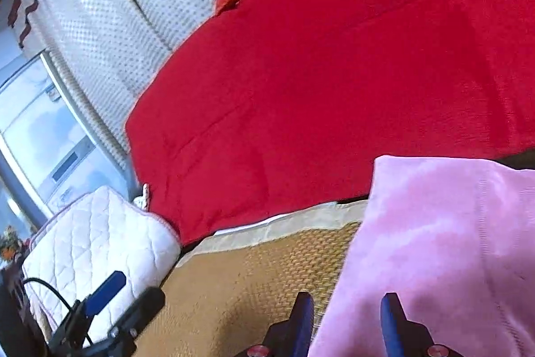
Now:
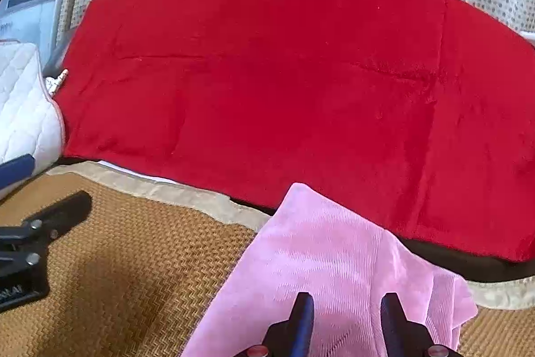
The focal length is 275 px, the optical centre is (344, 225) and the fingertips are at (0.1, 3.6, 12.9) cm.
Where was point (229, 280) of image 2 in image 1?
[336, 289]
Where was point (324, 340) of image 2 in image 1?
[440, 311]
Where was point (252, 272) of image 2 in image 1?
[354, 271]
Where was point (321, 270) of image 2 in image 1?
[420, 238]
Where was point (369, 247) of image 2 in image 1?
[466, 188]
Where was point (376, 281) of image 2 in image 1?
[484, 225]
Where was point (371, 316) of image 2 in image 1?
[486, 270]
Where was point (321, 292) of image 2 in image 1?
[424, 263]
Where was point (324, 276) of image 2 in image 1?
[424, 244]
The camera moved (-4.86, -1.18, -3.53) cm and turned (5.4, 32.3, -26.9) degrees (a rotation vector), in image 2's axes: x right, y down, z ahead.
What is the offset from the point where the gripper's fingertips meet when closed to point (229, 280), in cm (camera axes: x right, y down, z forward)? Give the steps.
In image 1: (336, 289)
Lens distortion: small
Corrected for the turn = (336, 289) rotated by (-5.4, -32.3, 26.9) degrees = (115, 279)
Parallax in x = 115 - 229 = -114 px
Pixels from centre = 115 - 344 = -229 px
Depth = (focal length × move right - pixels from centre × move ahead) / parallax = (275 × (-4.86) - (-229) × (-3.53)) / (-114) = (-1336.5 - 808.37) / (-114) = -2144.87 / (-114) = 18.8 cm
Right of the camera ≈ -8.5 cm
Down from the camera ≈ 4.1 cm
From the fingertips = (right, down, depth) - fingertips = (-8.5, 4.1, 18.8) - (0.1, 3.6, 12.9) = (-8.6, 0.5, 5.9) cm
Would the fingertips close on that exact spot? no
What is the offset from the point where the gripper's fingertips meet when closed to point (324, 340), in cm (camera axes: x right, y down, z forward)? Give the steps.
In image 1: (440, 311)
Lens distortion: small
Corrected for the turn = (440, 311) rotated by (-5.4, -32.3, 26.9) degrees = (228, 340)
Parallax in x = 228 - 324 = -96 px
Pixels from centre = 228 - 344 = -116 px
Depth = (focal length × move right - pixels from centre × move ahead) / parallax = (275 × (-4.86) - (-116) × (-3.53)) / (-96) = (-1336.5 - 409.48) / (-96) = -1745.98 / (-96) = 18.2 cm
Right of the camera ≈ -1.4 cm
Down from the camera ≈ 8.1 cm
From the fingertips = (right, down, depth) - fingertips = (-1.4, 8.1, 18.2) - (0.1, 3.6, 12.9) = (-1.5, 4.5, 5.3) cm
Would the fingertips close on that exact spot? no
